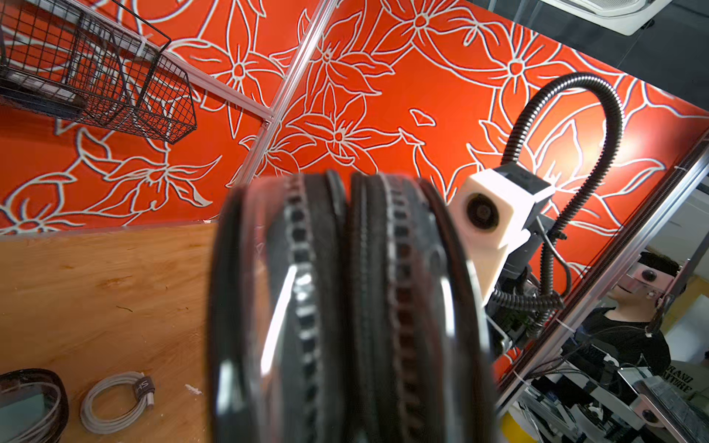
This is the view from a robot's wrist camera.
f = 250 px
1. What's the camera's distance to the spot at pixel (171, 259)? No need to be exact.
It's 0.61 m away.
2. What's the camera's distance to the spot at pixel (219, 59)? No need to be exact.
It's 0.62 m away.
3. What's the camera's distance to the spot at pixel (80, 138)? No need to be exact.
It's 0.48 m away.
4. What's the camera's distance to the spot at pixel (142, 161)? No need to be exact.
It's 0.60 m away.
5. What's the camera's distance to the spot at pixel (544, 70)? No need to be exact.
It's 0.65 m away.
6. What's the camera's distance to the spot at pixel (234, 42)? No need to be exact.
It's 0.62 m away.
